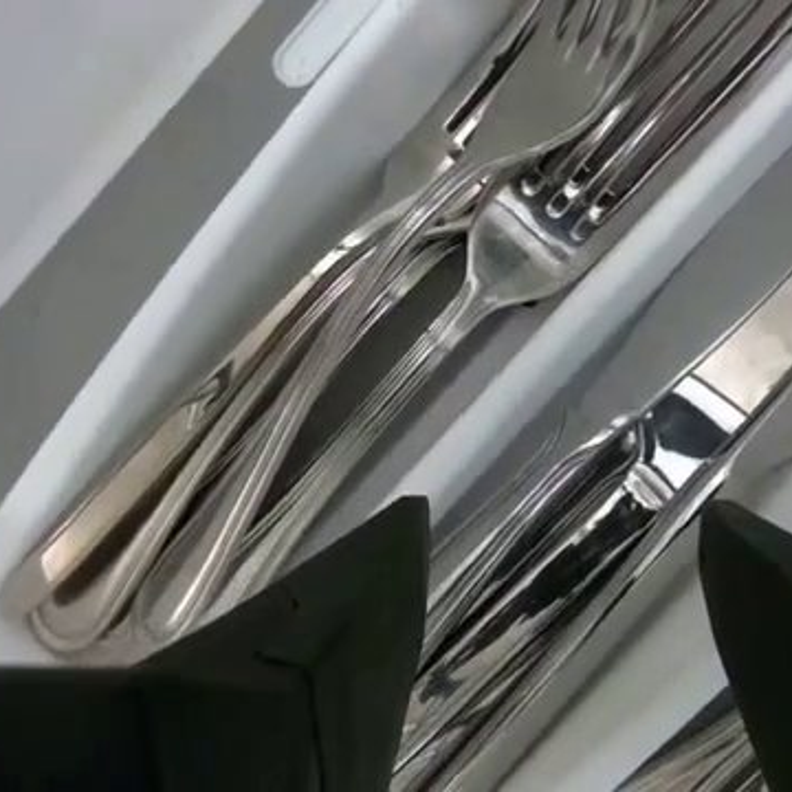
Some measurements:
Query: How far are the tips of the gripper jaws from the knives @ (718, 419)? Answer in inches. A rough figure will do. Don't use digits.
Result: Two inches
